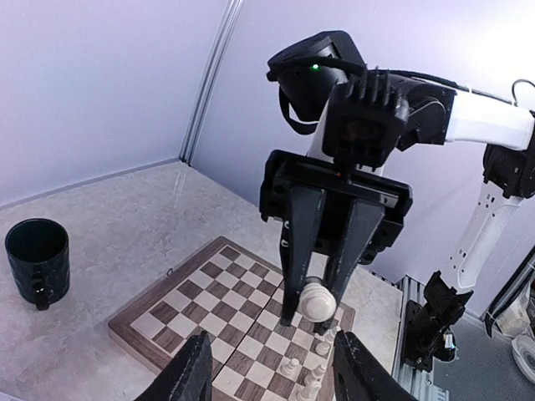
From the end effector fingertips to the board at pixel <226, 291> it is 13.9 in.
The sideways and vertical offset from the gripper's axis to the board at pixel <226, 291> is 2.5 in to the left and 8.9 in down.
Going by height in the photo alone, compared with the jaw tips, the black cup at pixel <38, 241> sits higher.
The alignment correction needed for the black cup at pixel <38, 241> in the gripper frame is 12.6 in to the left and 4.1 in down.
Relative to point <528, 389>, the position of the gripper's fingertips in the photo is higher.
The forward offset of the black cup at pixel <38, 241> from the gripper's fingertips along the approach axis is 7.9 in.
